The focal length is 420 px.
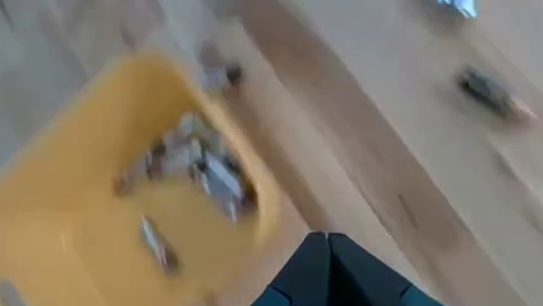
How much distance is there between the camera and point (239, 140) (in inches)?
12.47

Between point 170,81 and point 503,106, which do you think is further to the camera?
point 170,81

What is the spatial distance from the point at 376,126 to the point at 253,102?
3.67 inches

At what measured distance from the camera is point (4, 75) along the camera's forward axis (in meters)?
0.40

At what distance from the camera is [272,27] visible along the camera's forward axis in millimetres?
320

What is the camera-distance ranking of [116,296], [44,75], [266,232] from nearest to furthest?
[266,232], [116,296], [44,75]

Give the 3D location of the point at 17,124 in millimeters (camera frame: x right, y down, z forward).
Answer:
(-230, -26, 389)

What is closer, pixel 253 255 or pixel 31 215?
pixel 253 255

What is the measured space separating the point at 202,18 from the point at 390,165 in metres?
0.19

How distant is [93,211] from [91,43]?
0.474ft

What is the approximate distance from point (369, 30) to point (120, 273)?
267mm

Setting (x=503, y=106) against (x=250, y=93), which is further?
(x=250, y=93)

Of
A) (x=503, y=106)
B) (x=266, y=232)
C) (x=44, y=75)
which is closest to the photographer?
(x=503, y=106)

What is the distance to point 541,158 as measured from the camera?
25.2 centimetres

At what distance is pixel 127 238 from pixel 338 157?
18.2cm

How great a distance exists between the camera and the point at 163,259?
12.83 inches

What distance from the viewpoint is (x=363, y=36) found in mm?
297

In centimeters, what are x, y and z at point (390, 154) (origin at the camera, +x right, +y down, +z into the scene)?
(8.1, 0.1, 28.1)

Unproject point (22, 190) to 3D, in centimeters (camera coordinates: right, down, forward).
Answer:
(-19.1, 2.9, 32.6)

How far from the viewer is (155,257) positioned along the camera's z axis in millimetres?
328

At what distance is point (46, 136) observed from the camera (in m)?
0.31

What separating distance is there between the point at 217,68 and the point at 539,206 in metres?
0.24

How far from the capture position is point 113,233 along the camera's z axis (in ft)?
1.12
